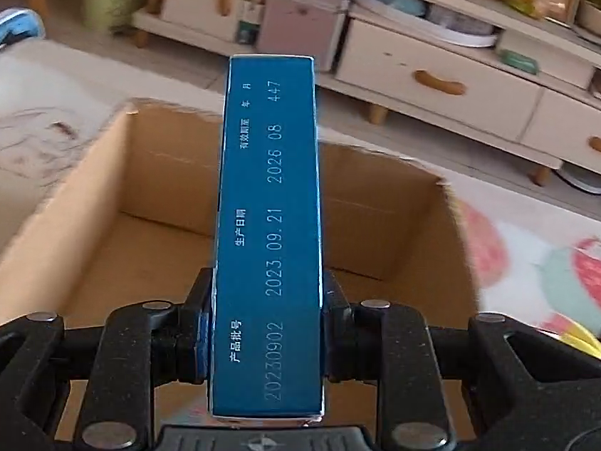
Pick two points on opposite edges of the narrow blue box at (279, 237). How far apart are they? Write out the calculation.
Actual size ≈ 2.4 cm
Edge pixels: (216, 237), (322, 238)
Size in pixels = sqrt((322 - 216)^2 + (238 - 237)^2) = 106 px
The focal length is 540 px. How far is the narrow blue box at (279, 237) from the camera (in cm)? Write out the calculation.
Distance from the camera = focal length * actual size / size in pixels = 540 * 2.4 / 106 = 12.2 cm
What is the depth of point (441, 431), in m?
0.062
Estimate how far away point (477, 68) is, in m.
1.181
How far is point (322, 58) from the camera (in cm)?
128.0
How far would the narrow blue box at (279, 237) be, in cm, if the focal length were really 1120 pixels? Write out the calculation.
Distance from the camera = focal length * actual size / size in pixels = 1120 * 2.4 / 106 = 25.4 cm
